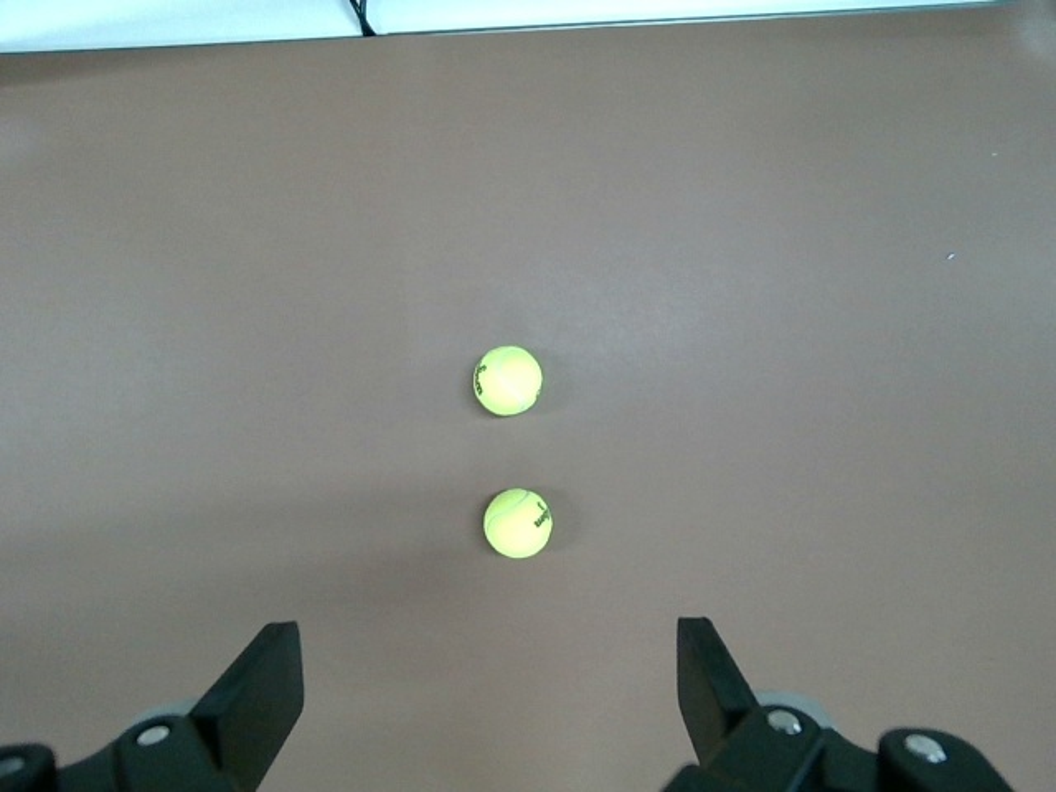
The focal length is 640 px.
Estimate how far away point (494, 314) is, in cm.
66.6
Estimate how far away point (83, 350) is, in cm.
65.1
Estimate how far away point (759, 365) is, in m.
0.676
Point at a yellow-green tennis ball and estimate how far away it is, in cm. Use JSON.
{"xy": [507, 375], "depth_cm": 60.8}
